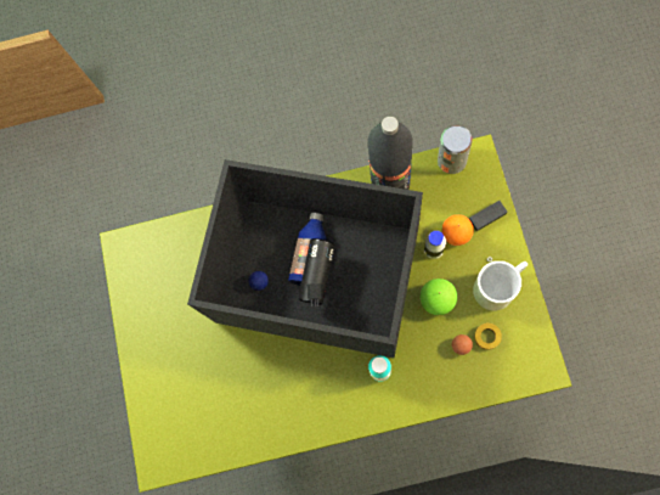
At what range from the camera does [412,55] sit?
265.0cm

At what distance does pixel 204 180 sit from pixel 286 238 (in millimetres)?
1101

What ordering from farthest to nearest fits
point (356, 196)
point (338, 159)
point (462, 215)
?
point (338, 159), point (462, 215), point (356, 196)

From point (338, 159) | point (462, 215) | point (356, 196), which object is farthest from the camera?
point (338, 159)

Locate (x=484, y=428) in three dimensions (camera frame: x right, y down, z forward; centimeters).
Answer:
(50.4, 59.2, 226.8)

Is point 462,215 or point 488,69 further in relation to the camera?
point 488,69

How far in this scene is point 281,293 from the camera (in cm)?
154.2

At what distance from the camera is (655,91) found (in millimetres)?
2525

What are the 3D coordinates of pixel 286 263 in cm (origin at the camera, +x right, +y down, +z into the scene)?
(-9.8, 3.5, 156.0)

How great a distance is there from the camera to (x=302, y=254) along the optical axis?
1499 mm

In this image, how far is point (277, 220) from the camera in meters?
1.59

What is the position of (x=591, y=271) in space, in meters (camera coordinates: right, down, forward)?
(0.891, 0.083, 2.373)

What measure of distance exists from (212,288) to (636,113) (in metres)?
1.81

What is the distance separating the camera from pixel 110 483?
7.637ft

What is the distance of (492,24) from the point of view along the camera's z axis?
2654mm

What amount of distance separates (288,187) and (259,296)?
258 mm

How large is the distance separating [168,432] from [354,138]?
1.42 meters

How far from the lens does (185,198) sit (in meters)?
2.58

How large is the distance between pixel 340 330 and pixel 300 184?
0.32 meters

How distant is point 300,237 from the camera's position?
4.978 feet

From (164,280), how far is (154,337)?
0.13 m

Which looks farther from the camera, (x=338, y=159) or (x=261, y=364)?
(x=338, y=159)

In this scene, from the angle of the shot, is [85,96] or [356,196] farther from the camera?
[85,96]
